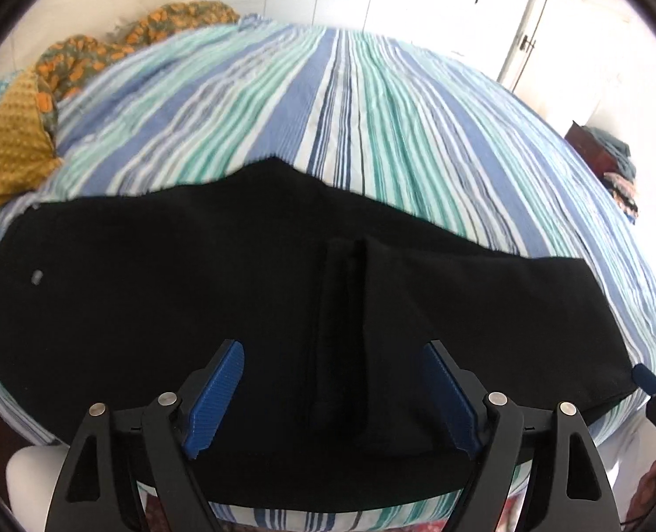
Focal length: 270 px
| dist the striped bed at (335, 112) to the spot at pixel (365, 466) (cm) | 40.7 |
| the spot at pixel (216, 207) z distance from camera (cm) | 19.7 |
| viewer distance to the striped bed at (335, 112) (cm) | 35.1 |
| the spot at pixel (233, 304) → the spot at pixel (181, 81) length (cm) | 47.7 |
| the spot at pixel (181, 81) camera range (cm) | 36.3 |
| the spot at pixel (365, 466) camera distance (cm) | 10.7 |
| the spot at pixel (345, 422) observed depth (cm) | 11.9 |
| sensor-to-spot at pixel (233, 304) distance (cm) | 15.6 |
